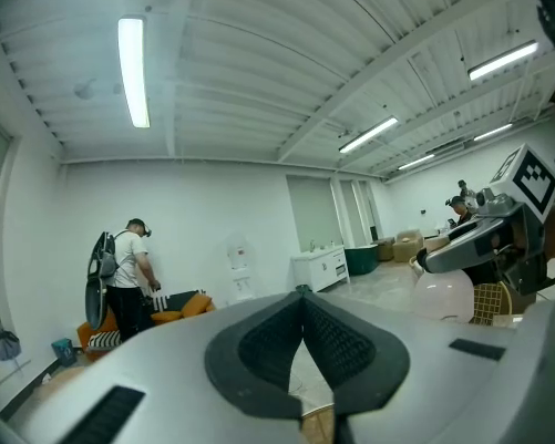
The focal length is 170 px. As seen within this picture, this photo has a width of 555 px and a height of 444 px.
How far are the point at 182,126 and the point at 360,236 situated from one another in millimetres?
4841

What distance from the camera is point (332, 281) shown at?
3.02 meters

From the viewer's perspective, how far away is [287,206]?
11.186 ft

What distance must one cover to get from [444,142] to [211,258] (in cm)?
611.2

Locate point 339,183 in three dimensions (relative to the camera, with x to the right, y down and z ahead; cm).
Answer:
(168.9, -106.0, 430.5)

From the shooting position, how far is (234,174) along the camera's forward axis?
3.00 metres

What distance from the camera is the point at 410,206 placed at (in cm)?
472.5

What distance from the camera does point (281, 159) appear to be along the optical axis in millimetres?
3162

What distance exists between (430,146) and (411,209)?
2.28m

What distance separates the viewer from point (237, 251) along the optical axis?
8.147 ft

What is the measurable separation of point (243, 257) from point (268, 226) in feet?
2.76

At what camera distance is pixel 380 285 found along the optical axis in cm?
260.0

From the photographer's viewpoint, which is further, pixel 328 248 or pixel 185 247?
pixel 328 248

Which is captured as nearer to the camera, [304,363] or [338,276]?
[304,363]

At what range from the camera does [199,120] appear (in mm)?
2016

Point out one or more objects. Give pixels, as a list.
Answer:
- container (442,296)

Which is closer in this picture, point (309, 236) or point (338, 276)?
point (338, 276)

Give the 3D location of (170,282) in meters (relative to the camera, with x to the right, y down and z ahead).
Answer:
(-1.583, 0.900, 2.257)
